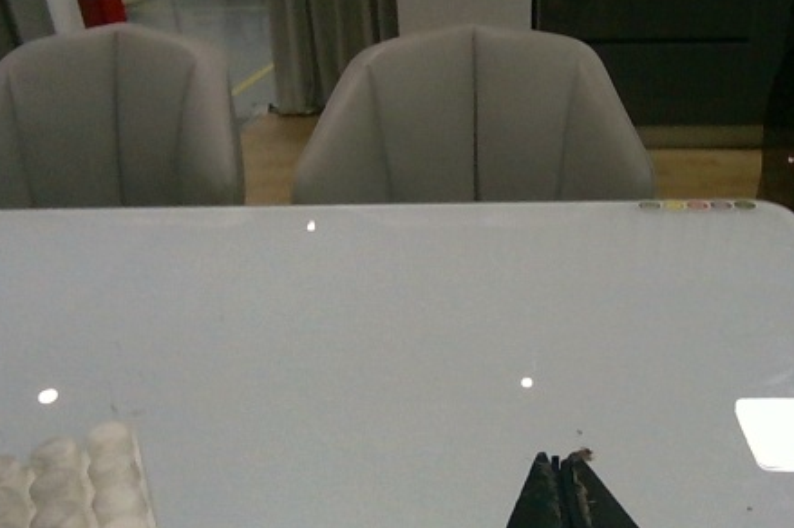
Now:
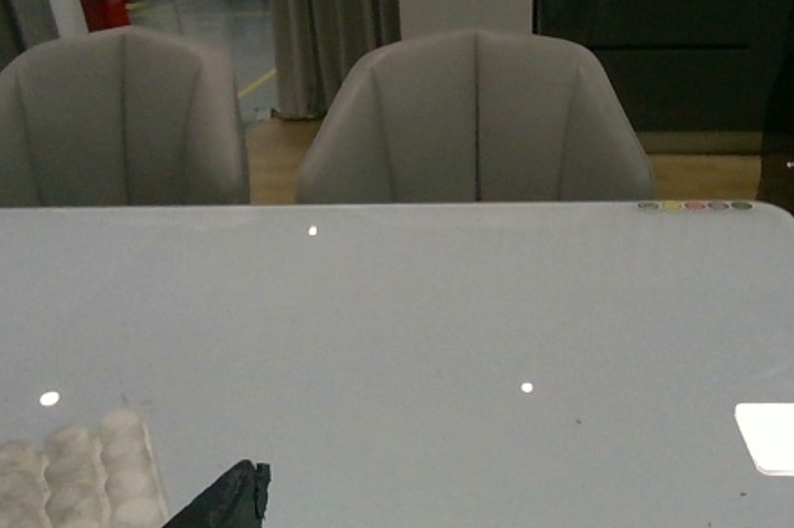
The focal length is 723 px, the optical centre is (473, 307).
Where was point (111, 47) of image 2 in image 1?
[103, 45]
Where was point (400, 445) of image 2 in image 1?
[397, 457]
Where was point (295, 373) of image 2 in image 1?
[289, 381]
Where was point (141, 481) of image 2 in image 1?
[129, 498]
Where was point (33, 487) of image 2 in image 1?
[18, 505]
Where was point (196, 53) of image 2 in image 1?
[189, 50]
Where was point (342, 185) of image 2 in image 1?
[339, 184]
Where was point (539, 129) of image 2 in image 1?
[539, 127]
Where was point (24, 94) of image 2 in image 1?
[15, 93]
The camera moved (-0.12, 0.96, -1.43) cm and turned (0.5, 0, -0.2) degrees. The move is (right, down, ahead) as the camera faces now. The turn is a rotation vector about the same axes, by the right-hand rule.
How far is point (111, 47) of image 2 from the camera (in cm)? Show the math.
In image 1: (103, 45)
Lens distortion: small
Without the rotation = (103, 45) rotated by (-0.5, 0, 0.2) degrees = (105, 51)
Parallax in x = 105 − 111 = -6 px, too small to triangulate
Depth ≈ 104.5 cm
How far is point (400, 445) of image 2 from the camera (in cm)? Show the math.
In image 1: (397, 457)
Lens distortion: small
Without the rotation = (397, 457) rotated by (-0.5, 0, 0.2) degrees = (396, 463)
Parallax in y = 463 − 445 = 18 px
Pixels from centre = 463 − 307 = 156 px
Depth = (focal length × move down − pixels from centre × move ahead) ÷ parallax = (723 × 0.96 − 156 × (-1.43)) ÷ 18 = (694.08 − (-223.08)) ÷ 18 = 917.16 ÷ 18 = 51.0 cm
